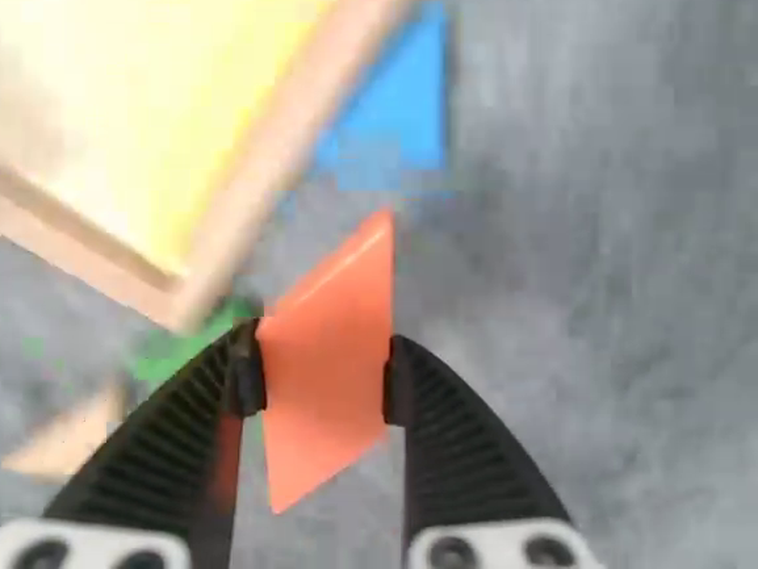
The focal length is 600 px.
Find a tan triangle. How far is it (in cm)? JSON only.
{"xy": [58, 450], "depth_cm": 18.6}
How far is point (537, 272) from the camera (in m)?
0.18
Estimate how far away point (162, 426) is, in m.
0.10
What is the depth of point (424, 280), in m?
0.18
